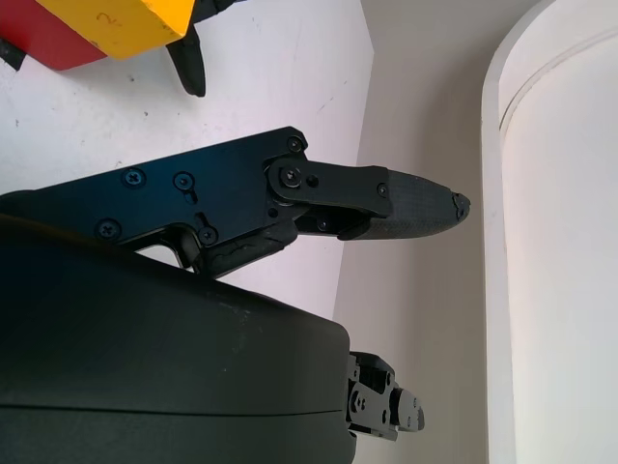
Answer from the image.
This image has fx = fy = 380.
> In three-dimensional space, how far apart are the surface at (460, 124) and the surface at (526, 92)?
roughly 19.2 centimeters
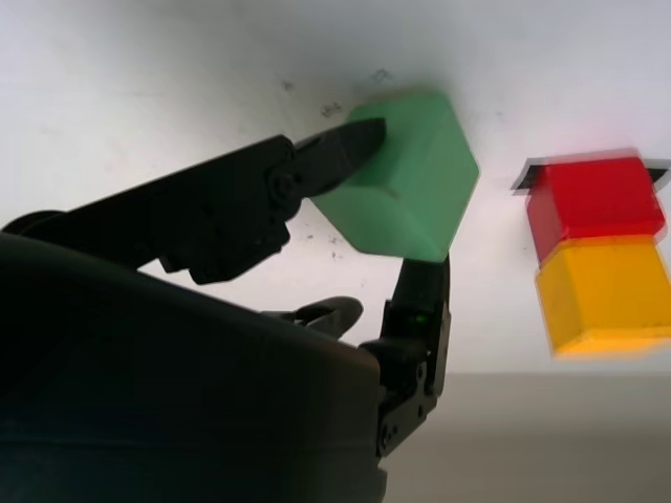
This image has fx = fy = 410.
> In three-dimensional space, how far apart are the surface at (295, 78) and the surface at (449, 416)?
roughly 76.7 centimeters
